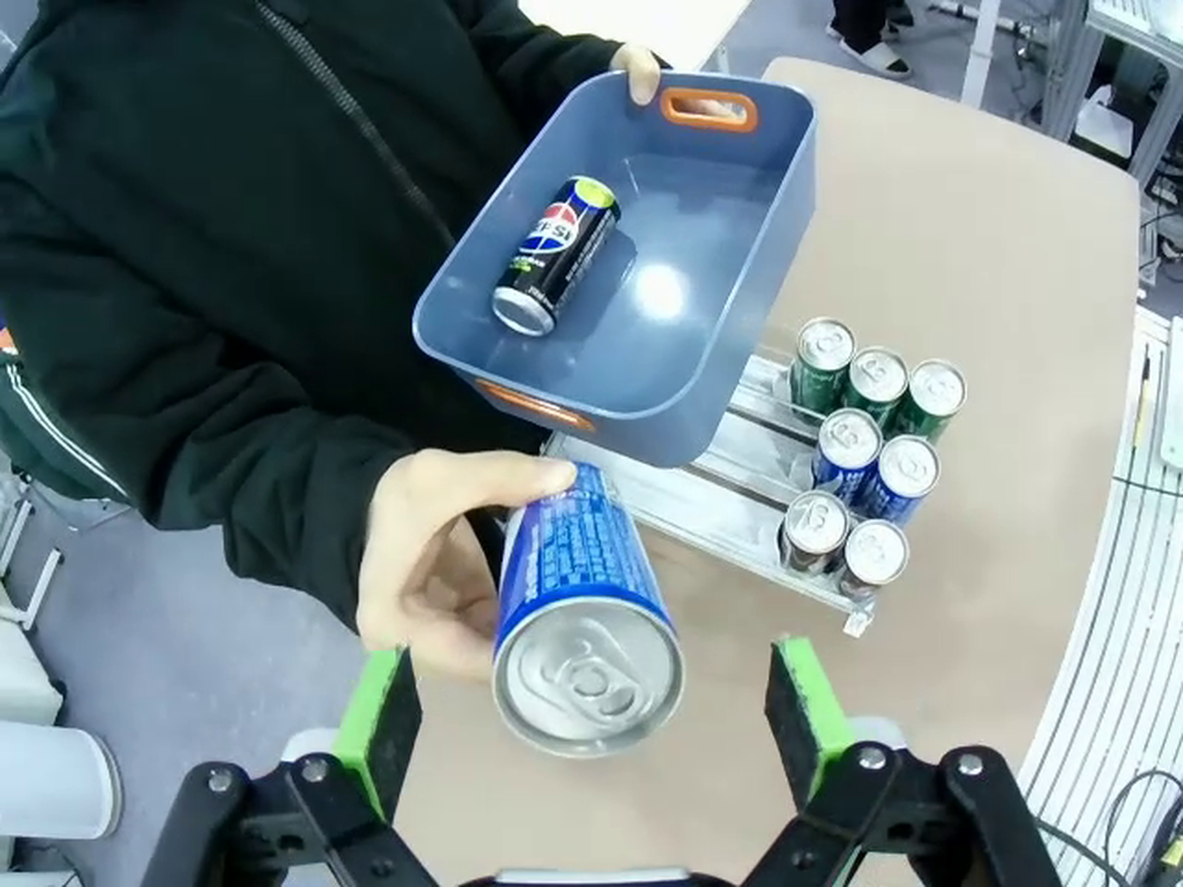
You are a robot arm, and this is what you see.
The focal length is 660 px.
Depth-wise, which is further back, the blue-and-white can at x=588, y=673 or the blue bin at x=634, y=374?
The blue bin
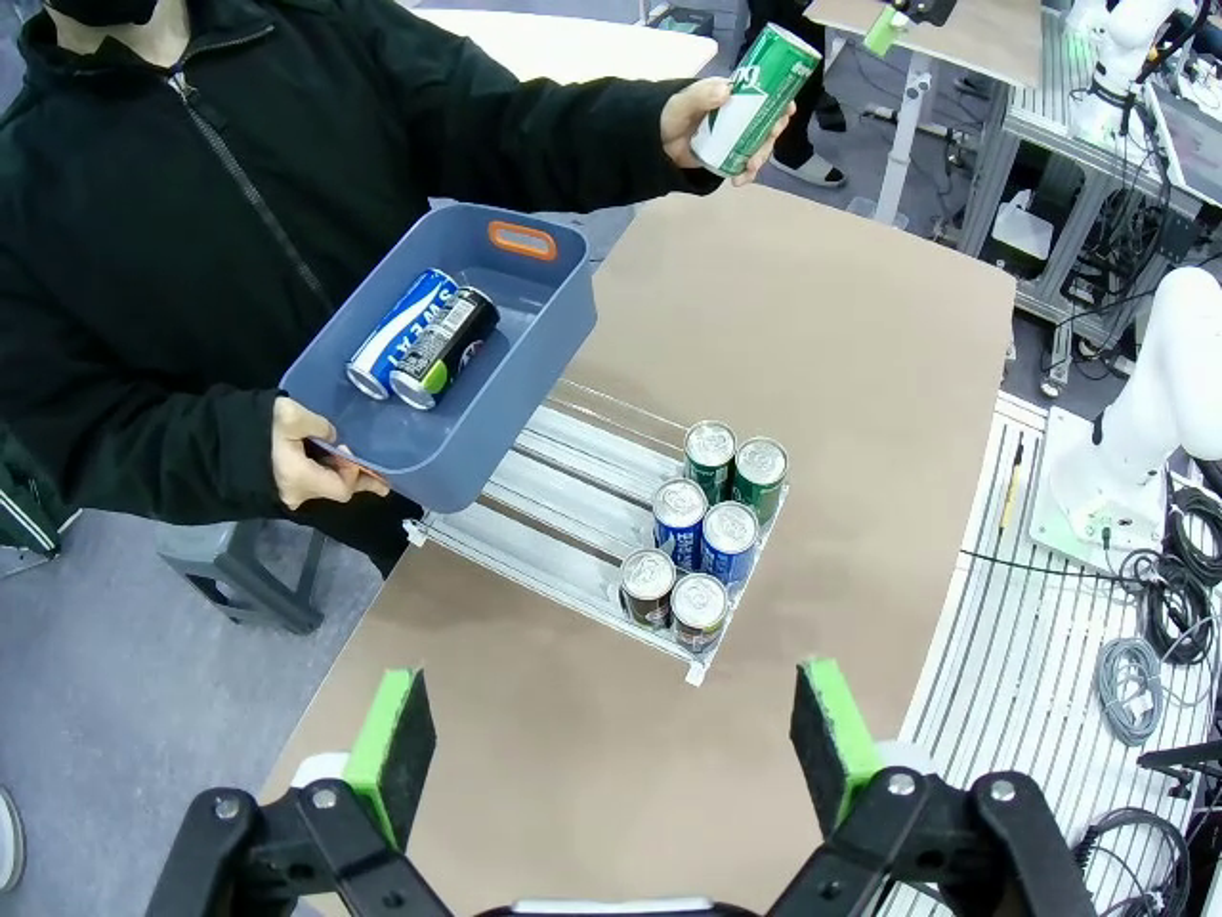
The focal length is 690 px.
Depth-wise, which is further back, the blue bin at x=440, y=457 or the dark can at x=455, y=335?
The dark can
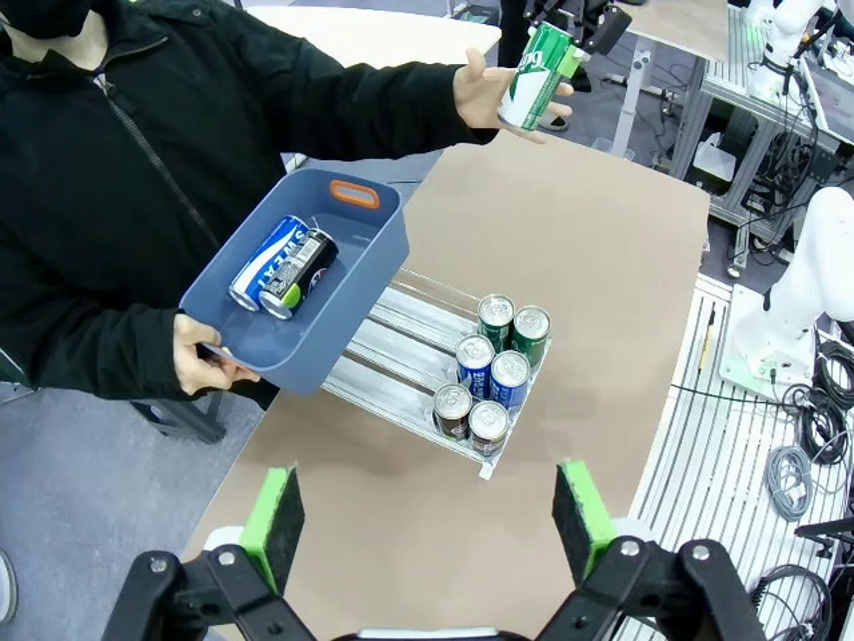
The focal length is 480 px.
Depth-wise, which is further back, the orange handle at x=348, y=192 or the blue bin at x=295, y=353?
The orange handle
